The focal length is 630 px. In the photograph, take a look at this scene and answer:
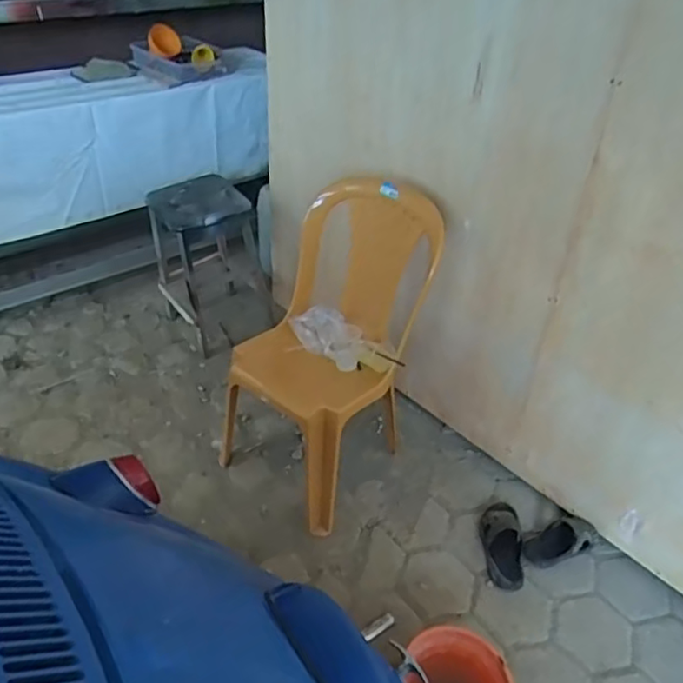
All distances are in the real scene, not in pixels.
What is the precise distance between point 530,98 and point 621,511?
1068 millimetres

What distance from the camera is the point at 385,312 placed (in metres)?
1.816

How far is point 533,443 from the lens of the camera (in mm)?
1830

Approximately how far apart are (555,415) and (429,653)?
2.299 feet

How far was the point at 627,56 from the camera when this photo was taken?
3.979 ft

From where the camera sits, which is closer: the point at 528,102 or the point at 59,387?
the point at 528,102

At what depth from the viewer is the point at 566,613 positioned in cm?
159.2

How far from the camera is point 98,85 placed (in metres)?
2.184

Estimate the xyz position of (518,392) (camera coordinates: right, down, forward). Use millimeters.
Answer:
(504, 145, 1799)

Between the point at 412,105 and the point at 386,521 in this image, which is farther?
the point at 386,521

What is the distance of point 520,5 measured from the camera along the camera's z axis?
135.9cm

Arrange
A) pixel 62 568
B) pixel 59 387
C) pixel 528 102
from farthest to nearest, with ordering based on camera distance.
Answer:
1. pixel 59 387
2. pixel 528 102
3. pixel 62 568

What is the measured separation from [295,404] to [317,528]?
0.392 metres

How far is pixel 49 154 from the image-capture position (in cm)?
209.8

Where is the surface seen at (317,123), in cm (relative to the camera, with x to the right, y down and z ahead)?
(-7.3, -66.8, 193.8)

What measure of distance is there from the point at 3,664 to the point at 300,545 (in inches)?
49.20

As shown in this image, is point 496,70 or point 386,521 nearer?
point 496,70

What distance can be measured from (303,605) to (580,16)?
122.2cm

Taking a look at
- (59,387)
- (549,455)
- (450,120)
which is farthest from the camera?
(59,387)

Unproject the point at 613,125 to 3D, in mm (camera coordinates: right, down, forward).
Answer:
(565, -449, 1314)

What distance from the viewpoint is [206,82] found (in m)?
2.341

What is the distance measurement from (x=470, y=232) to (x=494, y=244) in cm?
8.7

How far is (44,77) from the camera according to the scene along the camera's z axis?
224.2cm
